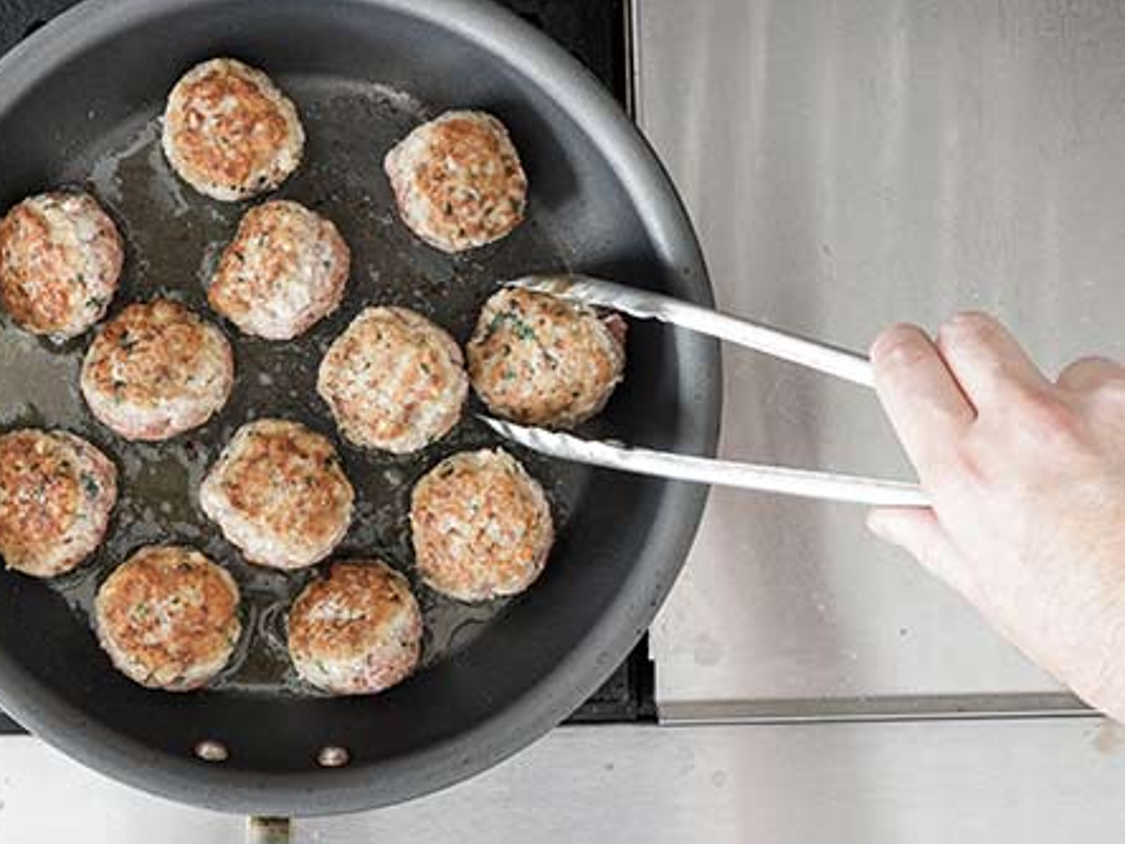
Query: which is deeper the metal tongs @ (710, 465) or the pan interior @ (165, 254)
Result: The pan interior
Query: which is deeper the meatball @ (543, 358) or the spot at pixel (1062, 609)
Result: The meatball @ (543, 358)
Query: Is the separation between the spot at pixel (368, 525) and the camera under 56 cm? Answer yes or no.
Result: No
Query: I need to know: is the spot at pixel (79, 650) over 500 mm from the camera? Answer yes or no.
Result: Yes
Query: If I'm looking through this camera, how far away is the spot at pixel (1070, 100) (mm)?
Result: About 952 mm
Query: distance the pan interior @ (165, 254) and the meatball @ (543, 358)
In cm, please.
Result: About 14.4 cm
